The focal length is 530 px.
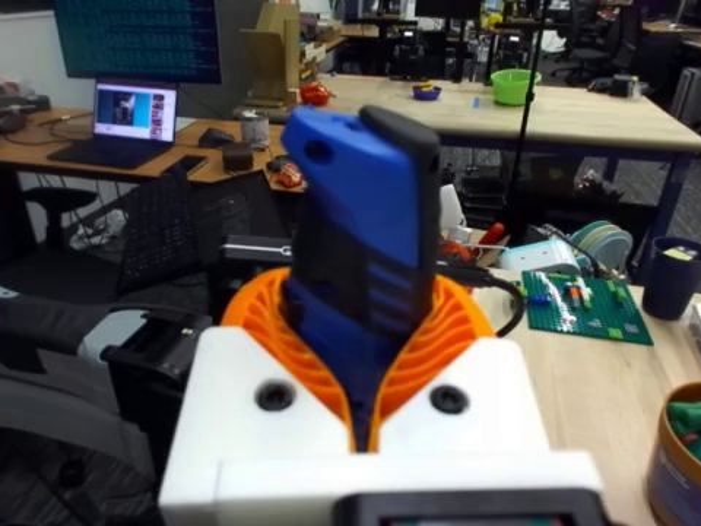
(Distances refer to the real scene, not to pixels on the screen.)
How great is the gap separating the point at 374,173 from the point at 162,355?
290 millimetres

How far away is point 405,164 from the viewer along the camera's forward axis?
0.107 metres

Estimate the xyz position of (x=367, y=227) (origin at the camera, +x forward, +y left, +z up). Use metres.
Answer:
(0.113, -0.004, 0.008)

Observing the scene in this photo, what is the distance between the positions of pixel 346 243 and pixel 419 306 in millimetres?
22

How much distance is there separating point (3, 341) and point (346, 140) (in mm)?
400

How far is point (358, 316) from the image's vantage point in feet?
0.403

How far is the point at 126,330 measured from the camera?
1.253 feet

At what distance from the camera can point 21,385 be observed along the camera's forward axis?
0.424 m

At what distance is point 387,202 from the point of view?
0.110 metres

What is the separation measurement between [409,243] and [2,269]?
1.827m

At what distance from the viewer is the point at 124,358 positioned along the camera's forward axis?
355 millimetres

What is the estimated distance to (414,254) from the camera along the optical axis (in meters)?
0.114

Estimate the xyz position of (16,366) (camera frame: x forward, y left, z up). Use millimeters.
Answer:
(410, 257, -79)

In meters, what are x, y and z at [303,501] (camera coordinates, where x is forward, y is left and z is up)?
(0.073, 0.006, -0.033)

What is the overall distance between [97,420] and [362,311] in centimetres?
35.8

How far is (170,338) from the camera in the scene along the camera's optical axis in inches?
14.58

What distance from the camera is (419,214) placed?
0.111 metres
